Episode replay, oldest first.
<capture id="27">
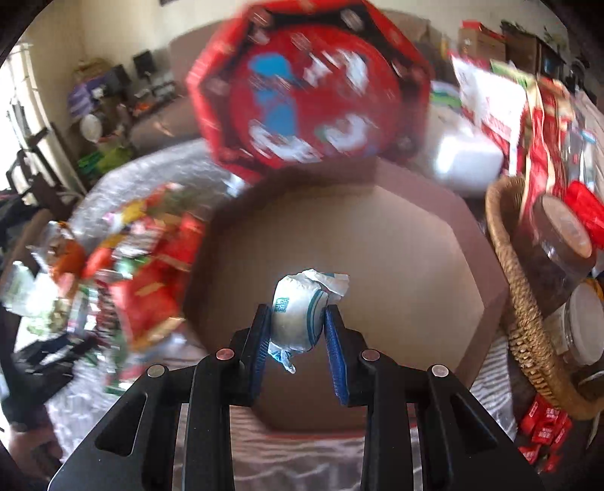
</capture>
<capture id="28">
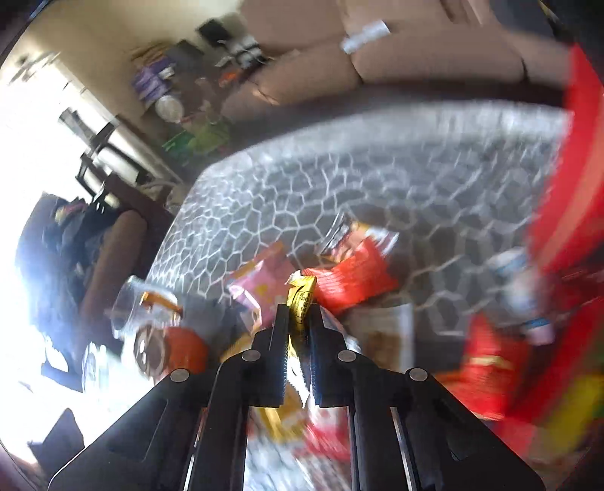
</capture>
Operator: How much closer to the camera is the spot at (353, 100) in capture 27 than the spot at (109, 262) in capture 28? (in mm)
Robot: 470 mm.
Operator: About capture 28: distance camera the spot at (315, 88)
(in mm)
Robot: 683 mm.
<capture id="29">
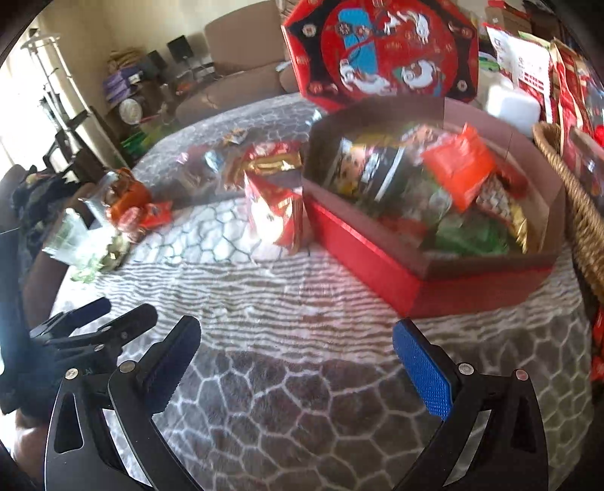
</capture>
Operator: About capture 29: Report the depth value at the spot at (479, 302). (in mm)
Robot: 122 mm.
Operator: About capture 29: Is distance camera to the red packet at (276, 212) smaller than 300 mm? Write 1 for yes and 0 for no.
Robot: 1
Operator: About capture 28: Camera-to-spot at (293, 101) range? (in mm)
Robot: 746 mm.
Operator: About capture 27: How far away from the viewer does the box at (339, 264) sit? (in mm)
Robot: 214 mm.
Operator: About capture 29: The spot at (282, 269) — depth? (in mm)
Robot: 202 mm.
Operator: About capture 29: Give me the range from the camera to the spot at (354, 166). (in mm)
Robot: 181 mm.
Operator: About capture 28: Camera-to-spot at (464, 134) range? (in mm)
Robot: 217 mm.
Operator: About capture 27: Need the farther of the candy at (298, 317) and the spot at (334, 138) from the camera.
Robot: The spot at (334, 138).
